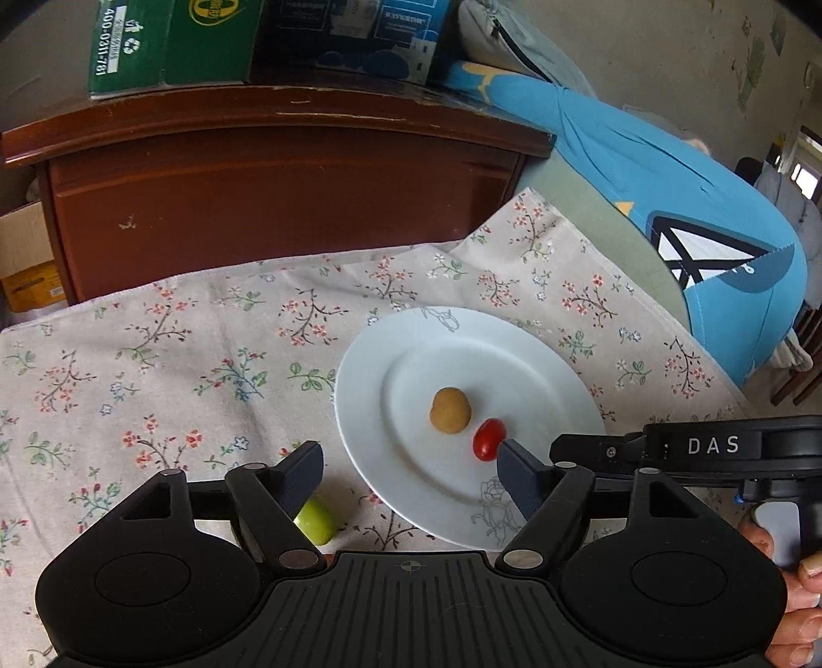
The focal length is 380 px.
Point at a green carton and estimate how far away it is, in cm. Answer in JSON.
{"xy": [218, 52], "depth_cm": 15.9}
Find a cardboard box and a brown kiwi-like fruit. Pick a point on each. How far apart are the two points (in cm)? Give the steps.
Cardboard box: at (384, 38), depth ≈ 36.8 cm
Brown kiwi-like fruit: at (449, 416), depth ≈ 23.8 cm
Offset across the image ≈ 45.0 cm
Depth offset = 36.8 − 23.8 = 13.0 cm
Straight-line distance = √(offset across the image² + depth offset²) = √(45.0² + 13.0²) = 46.8 cm
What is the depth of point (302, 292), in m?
0.298
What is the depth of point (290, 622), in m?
0.044
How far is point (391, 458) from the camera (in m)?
0.218
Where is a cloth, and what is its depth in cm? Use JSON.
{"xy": [206, 372], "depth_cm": 23.4}
